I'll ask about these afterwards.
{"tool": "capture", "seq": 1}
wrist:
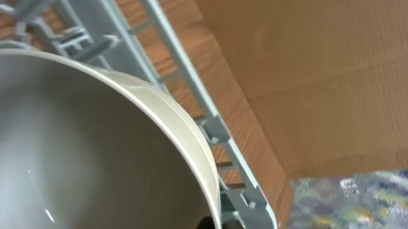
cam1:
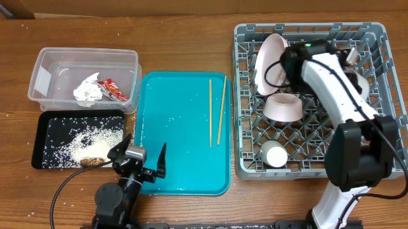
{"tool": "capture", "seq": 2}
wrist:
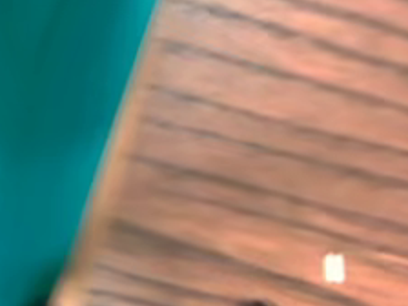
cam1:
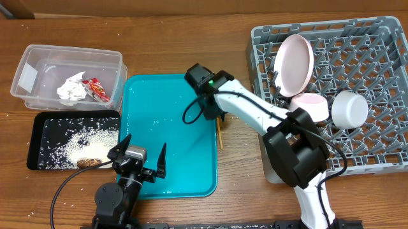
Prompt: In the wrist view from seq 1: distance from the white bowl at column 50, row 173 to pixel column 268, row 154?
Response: My estimate is 492 mm.

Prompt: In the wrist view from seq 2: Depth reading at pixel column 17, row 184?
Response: Its depth is about 104 mm.

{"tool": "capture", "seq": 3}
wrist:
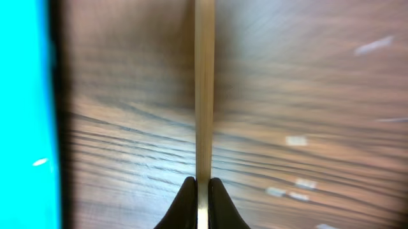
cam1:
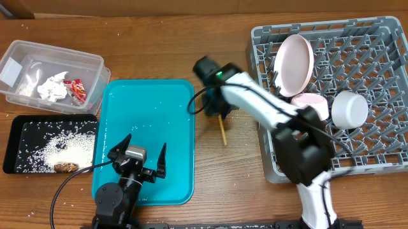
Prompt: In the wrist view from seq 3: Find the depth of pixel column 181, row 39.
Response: Pixel column 181, row 39 sits about 103 mm away.

